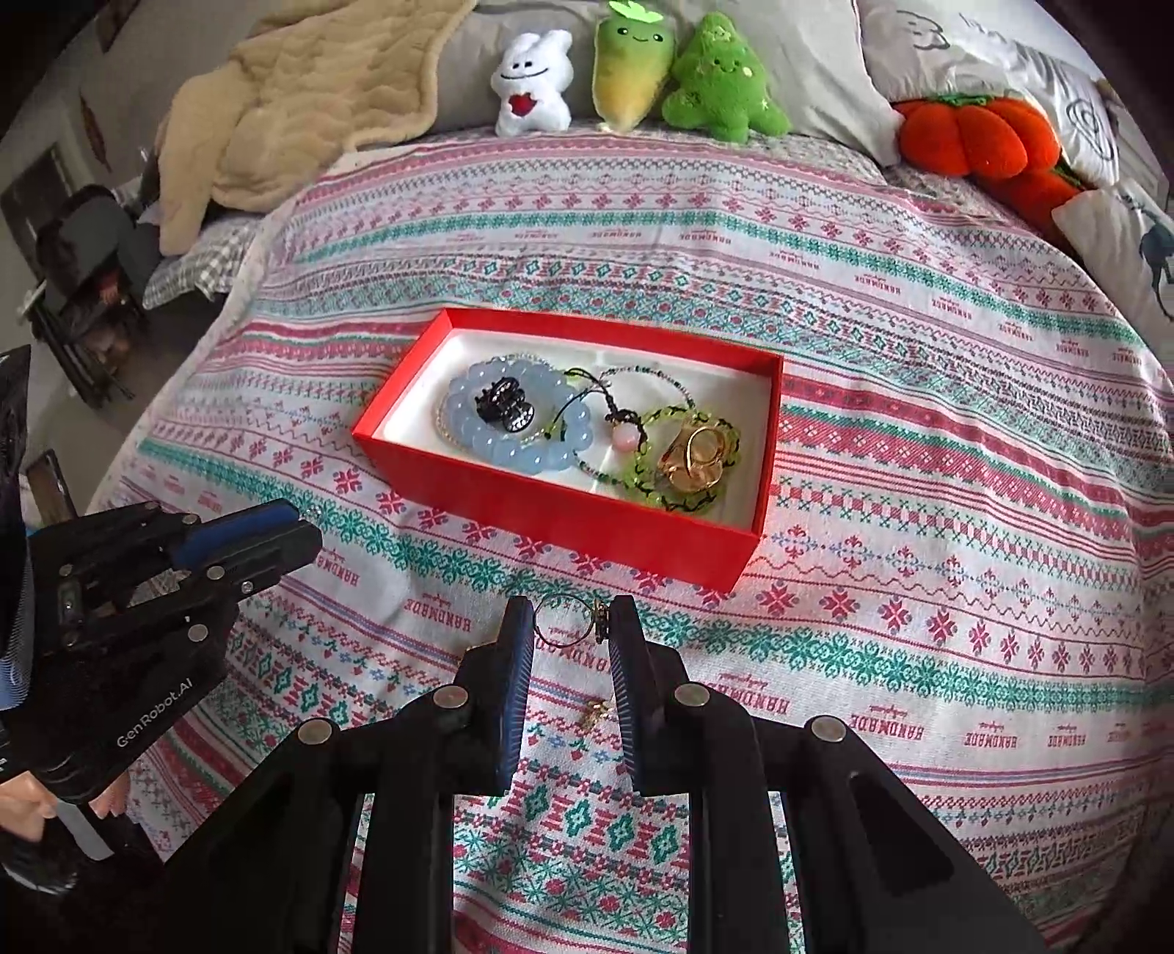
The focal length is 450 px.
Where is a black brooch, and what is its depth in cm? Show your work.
Position in the image: (503, 405)
Endpoints: (490, 386), (519, 431)
Size in pixels = sqrt((519 - 490)^2 + (431 - 386)^2) = 54 px
Real size ≈ 2.5 cm
Distance from the camera = focal length * real size / size in pixels = 450 * 2.5 / 54 = 20.8 cm
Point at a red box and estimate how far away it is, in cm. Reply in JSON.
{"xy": [625, 531], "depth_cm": 17.2}
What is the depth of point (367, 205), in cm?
42.7
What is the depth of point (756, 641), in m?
0.16
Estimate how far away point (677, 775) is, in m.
0.07
